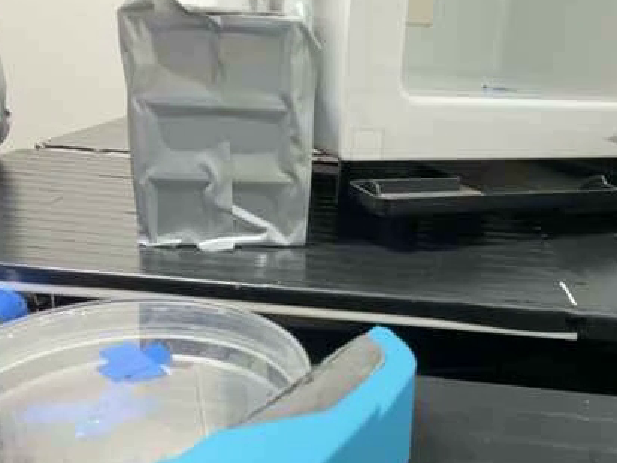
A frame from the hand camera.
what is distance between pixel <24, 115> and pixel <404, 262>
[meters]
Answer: 0.82 meters
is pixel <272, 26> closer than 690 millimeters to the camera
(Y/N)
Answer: Y
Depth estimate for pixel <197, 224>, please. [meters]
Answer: 0.34 meters
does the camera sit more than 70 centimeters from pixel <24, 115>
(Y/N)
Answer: Y
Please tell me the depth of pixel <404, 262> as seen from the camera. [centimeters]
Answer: 33 centimeters
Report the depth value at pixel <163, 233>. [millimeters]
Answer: 341 millimeters
